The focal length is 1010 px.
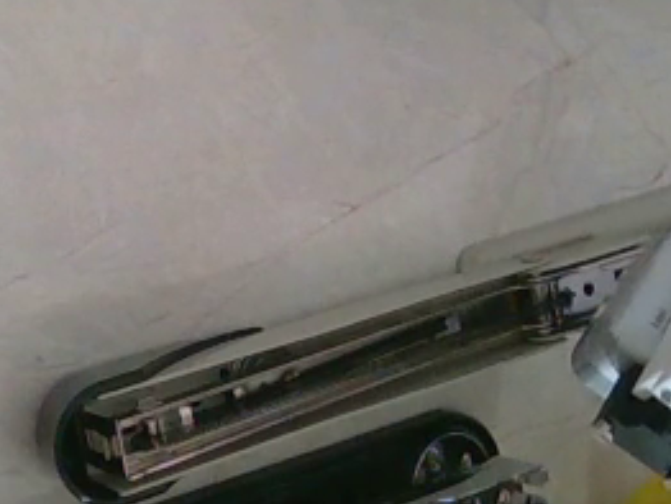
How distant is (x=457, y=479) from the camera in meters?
0.270

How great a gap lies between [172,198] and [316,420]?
2.53 inches

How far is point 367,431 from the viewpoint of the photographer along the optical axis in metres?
0.283

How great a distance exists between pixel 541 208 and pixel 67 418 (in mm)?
173

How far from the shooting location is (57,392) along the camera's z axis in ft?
0.746

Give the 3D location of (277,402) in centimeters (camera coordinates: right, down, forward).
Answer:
(-1.4, 3.5, 23.4)

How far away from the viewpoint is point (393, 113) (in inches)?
11.40

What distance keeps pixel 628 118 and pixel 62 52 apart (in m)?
0.197

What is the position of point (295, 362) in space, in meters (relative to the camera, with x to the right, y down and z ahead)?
(-0.010, 0.026, 0.238)

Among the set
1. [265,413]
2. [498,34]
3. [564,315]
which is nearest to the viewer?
[265,413]

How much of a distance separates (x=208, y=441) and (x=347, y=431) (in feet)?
0.213

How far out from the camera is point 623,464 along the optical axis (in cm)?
34.4

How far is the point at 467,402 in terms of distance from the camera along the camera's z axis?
1.000 ft

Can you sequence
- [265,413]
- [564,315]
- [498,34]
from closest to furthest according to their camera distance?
1. [265,413]
2. [564,315]
3. [498,34]

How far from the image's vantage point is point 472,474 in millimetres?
271

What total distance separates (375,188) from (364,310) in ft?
0.139

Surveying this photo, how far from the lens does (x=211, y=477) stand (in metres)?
0.254

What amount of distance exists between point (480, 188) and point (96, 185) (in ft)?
0.403

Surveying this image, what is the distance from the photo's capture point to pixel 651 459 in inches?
9.27

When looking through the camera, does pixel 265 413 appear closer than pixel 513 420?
Yes

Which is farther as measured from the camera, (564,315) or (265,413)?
(564,315)

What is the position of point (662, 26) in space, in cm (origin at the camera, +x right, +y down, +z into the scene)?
(10.8, -7.6, 35.8)
